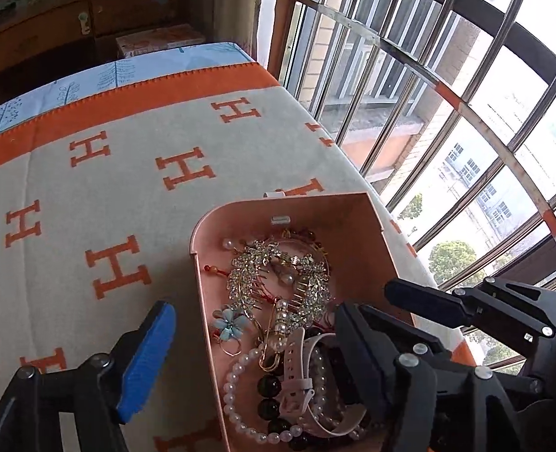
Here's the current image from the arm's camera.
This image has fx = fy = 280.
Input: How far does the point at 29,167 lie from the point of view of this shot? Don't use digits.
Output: Two hundred fourteen millimetres.
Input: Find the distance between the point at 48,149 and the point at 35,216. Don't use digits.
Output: Ninety-seven millimetres.
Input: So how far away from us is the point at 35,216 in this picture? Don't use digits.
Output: One hundred ninety millimetres.
